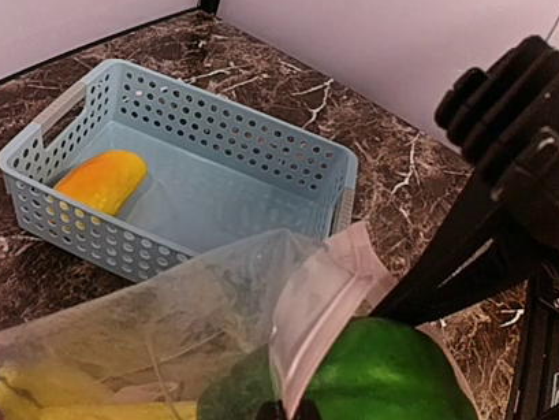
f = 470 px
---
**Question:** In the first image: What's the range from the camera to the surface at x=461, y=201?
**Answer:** 153 millimeters

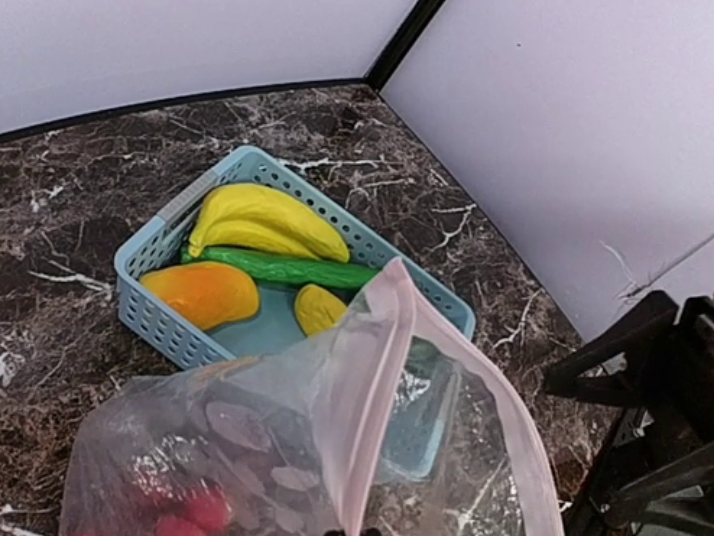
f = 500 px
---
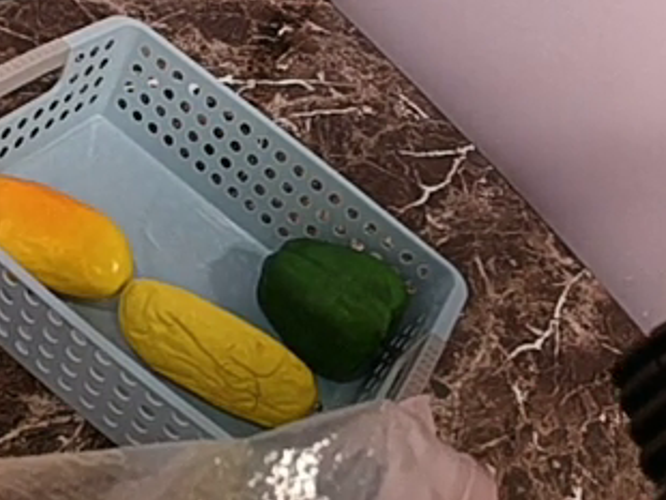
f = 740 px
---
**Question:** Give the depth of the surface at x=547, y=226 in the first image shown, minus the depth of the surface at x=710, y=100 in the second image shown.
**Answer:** -498 millimeters

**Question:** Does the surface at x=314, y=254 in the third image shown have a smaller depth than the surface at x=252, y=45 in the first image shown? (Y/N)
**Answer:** Y

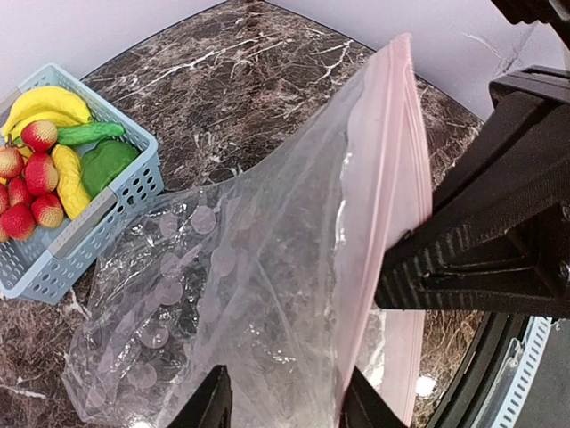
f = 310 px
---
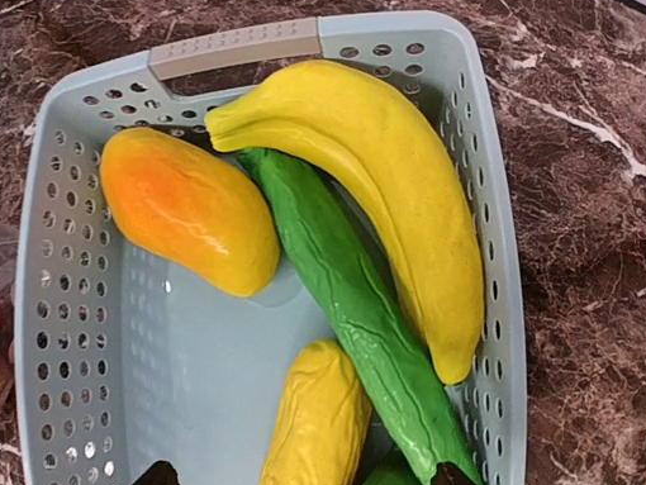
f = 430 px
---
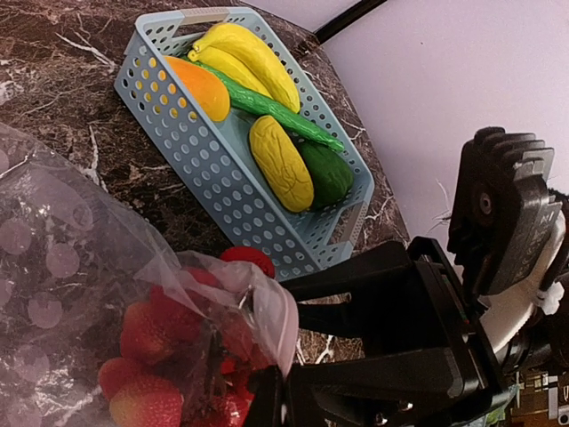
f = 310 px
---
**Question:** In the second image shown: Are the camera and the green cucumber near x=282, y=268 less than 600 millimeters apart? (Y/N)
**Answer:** Y

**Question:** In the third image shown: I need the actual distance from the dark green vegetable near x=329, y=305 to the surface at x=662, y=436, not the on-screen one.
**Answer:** 361 millimeters

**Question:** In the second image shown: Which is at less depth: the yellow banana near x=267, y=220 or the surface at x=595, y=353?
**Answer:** The surface at x=595, y=353

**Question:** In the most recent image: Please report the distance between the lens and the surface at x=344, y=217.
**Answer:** 357 millimeters

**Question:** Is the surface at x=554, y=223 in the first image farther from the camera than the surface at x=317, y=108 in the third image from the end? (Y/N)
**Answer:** N

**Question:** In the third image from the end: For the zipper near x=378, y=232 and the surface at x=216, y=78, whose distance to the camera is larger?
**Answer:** The surface at x=216, y=78

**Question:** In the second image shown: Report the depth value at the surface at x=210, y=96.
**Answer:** 626 millimeters

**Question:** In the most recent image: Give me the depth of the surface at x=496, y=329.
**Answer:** 118 millimeters

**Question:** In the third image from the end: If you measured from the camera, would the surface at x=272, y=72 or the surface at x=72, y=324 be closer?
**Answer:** The surface at x=72, y=324

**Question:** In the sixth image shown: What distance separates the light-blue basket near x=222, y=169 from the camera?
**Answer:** 247 millimeters

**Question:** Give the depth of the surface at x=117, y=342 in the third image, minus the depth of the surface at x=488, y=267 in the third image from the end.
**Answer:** 324 millimeters

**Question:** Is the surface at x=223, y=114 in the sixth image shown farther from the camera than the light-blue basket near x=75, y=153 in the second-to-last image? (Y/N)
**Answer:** Y

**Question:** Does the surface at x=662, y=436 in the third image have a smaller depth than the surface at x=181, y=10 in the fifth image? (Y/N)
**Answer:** Y

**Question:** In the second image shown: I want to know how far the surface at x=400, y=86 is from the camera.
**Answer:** 906 millimeters

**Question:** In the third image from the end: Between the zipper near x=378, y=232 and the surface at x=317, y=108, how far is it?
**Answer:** 378 millimeters

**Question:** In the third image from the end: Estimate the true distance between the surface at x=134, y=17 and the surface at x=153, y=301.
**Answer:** 521 millimeters

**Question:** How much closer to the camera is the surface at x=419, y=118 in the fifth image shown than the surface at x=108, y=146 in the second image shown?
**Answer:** 326 millimeters

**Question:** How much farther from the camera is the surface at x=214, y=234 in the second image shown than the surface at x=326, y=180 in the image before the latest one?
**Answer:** 213 millimeters

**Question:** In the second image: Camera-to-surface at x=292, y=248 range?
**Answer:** 496 millimeters

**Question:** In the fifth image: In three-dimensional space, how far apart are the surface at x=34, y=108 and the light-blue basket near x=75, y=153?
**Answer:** 145 millimeters

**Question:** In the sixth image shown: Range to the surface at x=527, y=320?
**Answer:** 126 millimeters

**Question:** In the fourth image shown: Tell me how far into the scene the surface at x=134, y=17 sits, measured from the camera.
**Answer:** 458 millimeters

